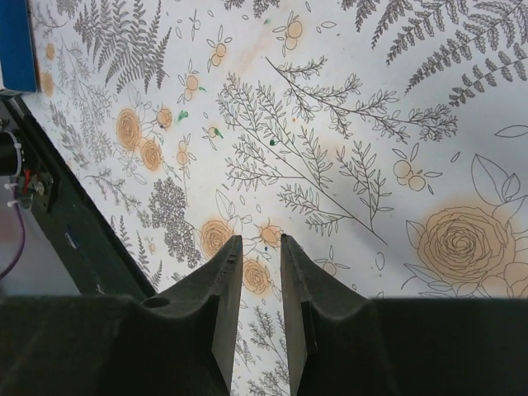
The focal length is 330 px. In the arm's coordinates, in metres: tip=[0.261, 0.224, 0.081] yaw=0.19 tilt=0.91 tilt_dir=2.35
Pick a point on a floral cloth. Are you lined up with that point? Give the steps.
Floral cloth: at (358, 128)
Going straight down, the gripper lands at: (325, 218)
Offset right in the picture ~ 0.020 m
Offset up in the picture ~ 0.054 m
Picture right, in the arm's axes = (cos(yaw), sin(yaw)) = (cos(0.19), sin(0.19)) = (0.982, 0.189)
Picture up, in the arm's axes = (-sin(yaw), cos(yaw)) = (-0.189, 0.982)
Move = offset right * picture right + offset up * picture up = 0.020 * (0.982, 0.189) + 0.054 * (-0.189, 0.982) = (0.009, 0.057) m
Target = tip + move = (0.261, 0.224) + (0.009, 0.057) = (0.270, 0.281) m
Distance to move = sqrt(0.009**2 + 0.057**2) = 0.058 m
Lined up (within 0.02 m)? 0.058 >= 0.02, so no
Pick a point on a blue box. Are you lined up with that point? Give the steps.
Blue box: at (17, 62)
Going straight down, the gripper lands at: (325, 218)
Offset right in the picture ~ -0.398 m
Offset up in the picture ~ 0.150 m
Picture right, in the arm's axes = (cos(yaw), sin(yaw)) = (cos(0.19), sin(0.19)) = (0.982, 0.189)
Picture up, in the arm's axes = (-sin(yaw), cos(yaw)) = (-0.189, 0.982)
Move = offset right * picture right + offset up * picture up = -0.398 * (0.982, 0.189) + 0.150 * (-0.189, 0.982) = (-0.419, 0.072) m
Target = tip + move = (0.261, 0.224) + (-0.419, 0.072) = (-0.158, 0.296) m
Distance to move = sqrt((-0.419)**2 + 0.072**2) = 0.425 m
Lined up (within 0.02 m)? 0.425 >= 0.02, so no
